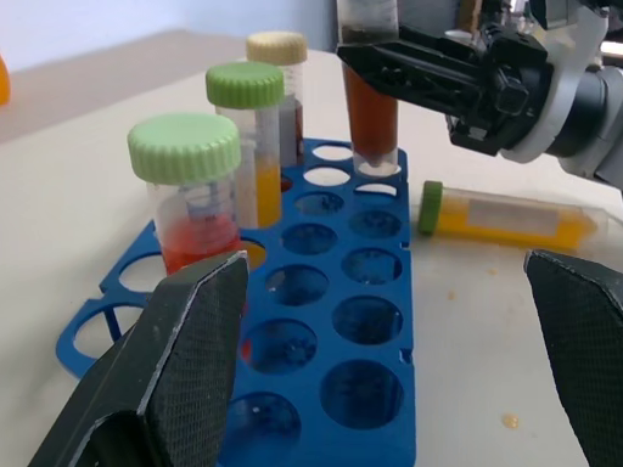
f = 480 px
Measured point to point, the spot at pixel (269, 97) and the loose yellow tube at (517, 214) are 178 mm apart.
A straight line from the spot at pixel (533, 69) to the spot at pixel (374, 168) would be 102 mm long.
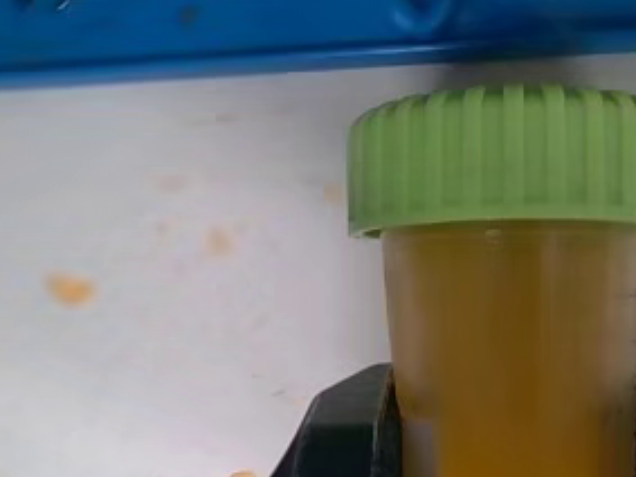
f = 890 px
Measured point to point, the spot at pixel (126, 73) and the yellow test tube at (520, 457) are 73 mm apart.
A straight line from the spot at pixel (246, 300) to the spot at pixel (225, 86) would be 28 mm long.
